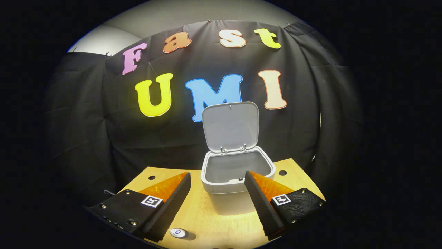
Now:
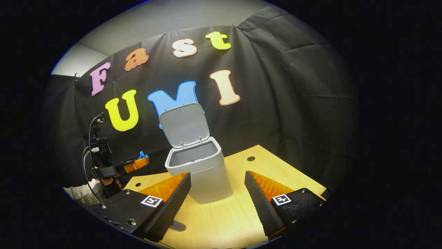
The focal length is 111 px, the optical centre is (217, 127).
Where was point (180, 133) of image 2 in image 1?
[223, 134]
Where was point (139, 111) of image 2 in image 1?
[173, 98]
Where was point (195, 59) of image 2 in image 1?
[243, 52]
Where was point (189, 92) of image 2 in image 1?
[234, 87]
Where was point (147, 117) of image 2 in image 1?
[181, 105]
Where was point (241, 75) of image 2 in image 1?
[290, 79]
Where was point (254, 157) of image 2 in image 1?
[286, 172]
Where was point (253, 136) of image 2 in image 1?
[288, 149]
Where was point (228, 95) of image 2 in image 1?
[275, 98]
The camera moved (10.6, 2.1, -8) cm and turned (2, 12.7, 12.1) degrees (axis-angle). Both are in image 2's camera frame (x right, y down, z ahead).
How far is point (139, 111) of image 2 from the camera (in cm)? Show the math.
Same point in image 1: (173, 98)
Lens distortion: too large to triangulate
Estimated depth ≈ 65.9 cm
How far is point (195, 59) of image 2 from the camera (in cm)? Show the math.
Same point in image 1: (243, 52)
Lens distortion: too large to triangulate
Estimated depth ≈ 70.3 cm
